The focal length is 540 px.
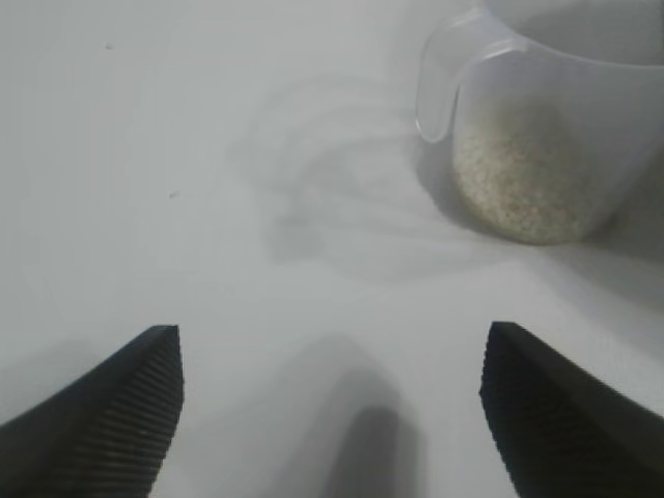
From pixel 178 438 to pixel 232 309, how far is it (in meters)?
0.046

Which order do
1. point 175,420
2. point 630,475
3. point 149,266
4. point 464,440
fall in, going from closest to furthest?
point 630,475 < point 175,420 < point 464,440 < point 149,266

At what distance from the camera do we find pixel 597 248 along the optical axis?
8.01 inches

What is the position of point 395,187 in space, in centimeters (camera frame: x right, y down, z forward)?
(2.4, -2.0, 22.4)

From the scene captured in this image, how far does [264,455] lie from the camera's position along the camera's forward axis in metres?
0.160

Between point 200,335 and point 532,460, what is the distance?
0.391 feet

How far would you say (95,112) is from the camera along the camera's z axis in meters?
0.258

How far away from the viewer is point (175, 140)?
0.804ft

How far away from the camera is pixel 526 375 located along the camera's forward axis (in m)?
0.100

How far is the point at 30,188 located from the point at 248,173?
0.092 meters

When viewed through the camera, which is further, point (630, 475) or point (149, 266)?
point (149, 266)

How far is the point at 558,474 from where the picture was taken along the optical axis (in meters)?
0.089

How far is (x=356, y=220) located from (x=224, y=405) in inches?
3.38

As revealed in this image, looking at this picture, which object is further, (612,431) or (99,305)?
(99,305)

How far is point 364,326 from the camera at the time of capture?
185mm

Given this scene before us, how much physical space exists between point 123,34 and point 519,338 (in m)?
0.278

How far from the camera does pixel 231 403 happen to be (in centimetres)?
17.0

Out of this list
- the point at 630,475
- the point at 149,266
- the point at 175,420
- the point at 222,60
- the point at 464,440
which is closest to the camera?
the point at 630,475

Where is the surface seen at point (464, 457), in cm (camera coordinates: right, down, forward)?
(3.7, 6.5, 15.9)

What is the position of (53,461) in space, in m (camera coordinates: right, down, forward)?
(-0.037, 0.029, 0.070)

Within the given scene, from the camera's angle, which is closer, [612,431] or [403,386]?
[612,431]

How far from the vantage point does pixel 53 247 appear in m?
0.209
